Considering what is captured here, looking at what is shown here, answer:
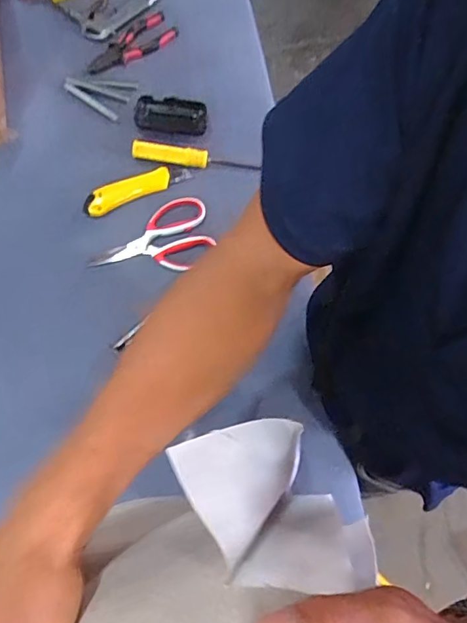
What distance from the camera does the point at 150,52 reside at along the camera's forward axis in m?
0.773

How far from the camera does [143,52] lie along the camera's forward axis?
2.527ft

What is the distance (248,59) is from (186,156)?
0.206 meters

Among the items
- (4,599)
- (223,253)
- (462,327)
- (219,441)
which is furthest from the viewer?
(223,253)

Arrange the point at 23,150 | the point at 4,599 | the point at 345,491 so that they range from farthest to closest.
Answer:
the point at 23,150, the point at 345,491, the point at 4,599

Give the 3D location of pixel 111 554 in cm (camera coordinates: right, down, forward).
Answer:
(-7.6, 15.2, 28.1)

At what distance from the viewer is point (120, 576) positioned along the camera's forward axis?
9.81 inches

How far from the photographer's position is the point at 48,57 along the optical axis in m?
0.756

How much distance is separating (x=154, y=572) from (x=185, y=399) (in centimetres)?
10.0

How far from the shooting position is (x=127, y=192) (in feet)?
2.338

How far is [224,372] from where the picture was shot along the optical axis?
0.313m

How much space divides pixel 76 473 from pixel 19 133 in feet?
2.120

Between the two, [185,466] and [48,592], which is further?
[185,466]

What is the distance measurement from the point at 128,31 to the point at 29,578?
811mm

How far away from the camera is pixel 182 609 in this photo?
217 mm

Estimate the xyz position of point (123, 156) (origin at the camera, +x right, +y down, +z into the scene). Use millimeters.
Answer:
(-170, -236, 729)

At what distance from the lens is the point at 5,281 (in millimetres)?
714

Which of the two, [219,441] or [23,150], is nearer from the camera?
[219,441]

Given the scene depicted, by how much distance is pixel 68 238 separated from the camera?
709 millimetres

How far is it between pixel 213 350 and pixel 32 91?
0.643m

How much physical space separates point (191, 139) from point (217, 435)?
0.556 m

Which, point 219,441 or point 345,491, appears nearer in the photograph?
point 219,441

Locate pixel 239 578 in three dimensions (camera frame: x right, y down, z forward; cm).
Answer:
(0.3, 14.0, 23.8)
